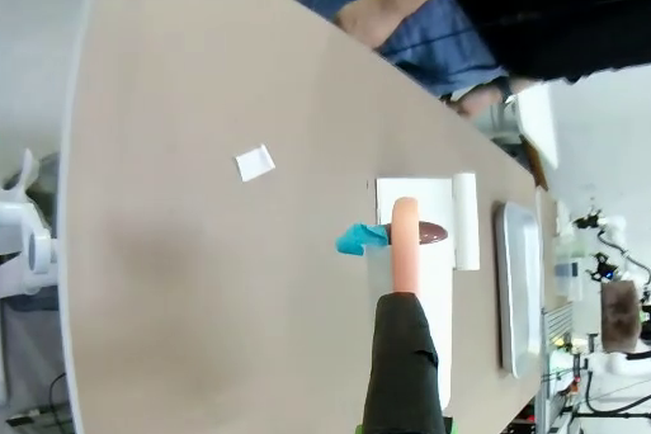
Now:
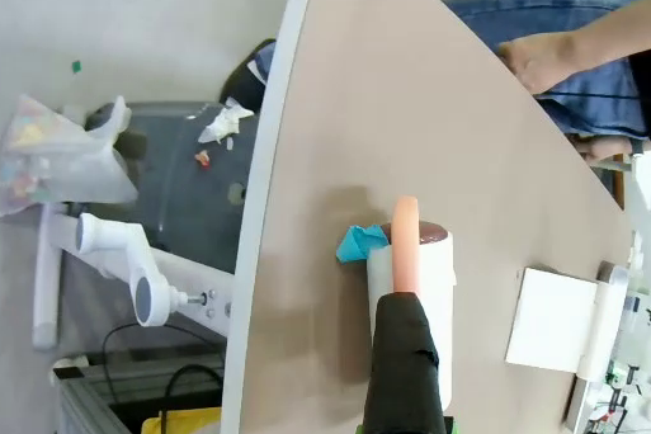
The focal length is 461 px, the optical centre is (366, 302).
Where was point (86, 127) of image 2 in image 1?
[6, 187]
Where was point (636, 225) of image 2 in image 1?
[559, 197]
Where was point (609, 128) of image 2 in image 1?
[463, 71]
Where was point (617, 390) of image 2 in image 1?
[576, 355]
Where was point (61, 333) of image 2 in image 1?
[11, 390]
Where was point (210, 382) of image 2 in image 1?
hidden
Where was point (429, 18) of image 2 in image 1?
out of view
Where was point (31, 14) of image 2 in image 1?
out of view
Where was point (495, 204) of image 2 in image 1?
[317, 119]
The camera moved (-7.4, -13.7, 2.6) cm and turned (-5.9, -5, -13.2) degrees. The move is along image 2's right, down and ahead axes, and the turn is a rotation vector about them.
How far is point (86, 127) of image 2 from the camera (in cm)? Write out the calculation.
Same point in image 1: (6, 187)
Lens distortion: too large to triangulate
Depth by eye ≈ 78.1 cm
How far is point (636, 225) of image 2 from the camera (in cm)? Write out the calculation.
Same point in image 1: (559, 197)
Lens distortion: too large to triangulate
Depth by eye ≈ 341.4 cm
